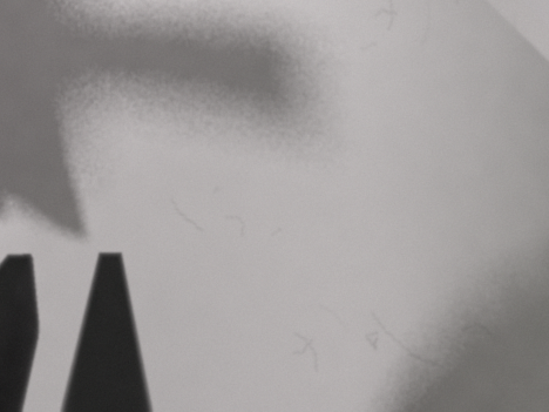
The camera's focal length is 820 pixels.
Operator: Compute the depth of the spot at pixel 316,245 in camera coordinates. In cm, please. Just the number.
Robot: 12.0
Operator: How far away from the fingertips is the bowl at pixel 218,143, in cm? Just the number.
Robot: 3.3
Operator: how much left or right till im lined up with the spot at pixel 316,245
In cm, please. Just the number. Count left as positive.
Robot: -3.5
